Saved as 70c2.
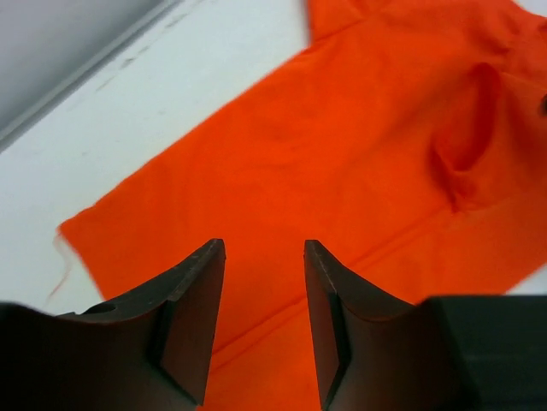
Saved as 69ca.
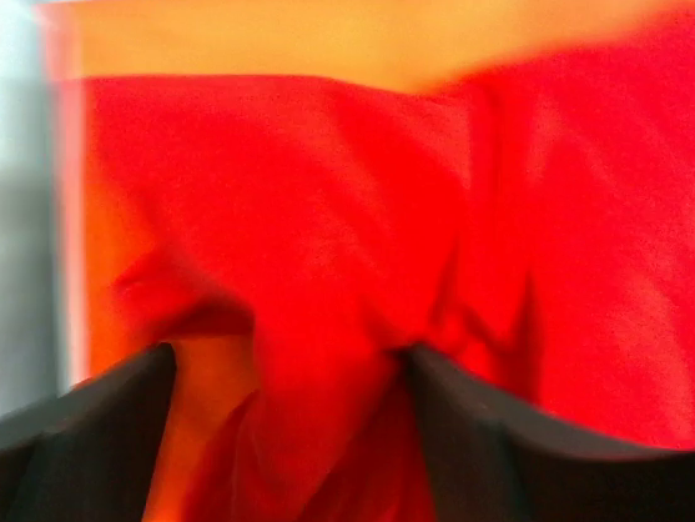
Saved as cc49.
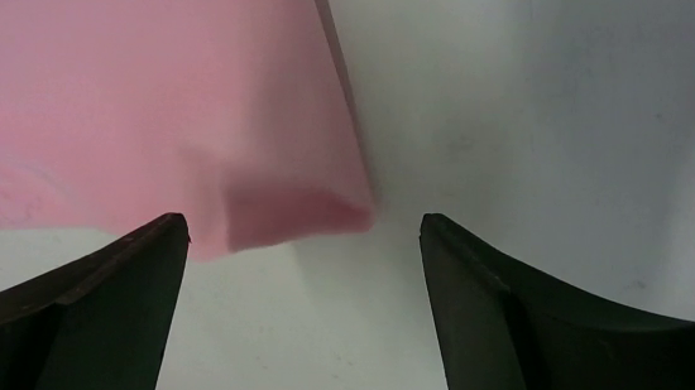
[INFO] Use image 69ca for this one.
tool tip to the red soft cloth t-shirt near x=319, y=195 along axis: 1 inch
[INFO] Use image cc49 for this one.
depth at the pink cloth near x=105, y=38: 7 inches
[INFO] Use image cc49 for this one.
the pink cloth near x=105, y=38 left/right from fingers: left: 3 inches
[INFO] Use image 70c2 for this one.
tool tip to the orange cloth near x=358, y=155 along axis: 7 inches
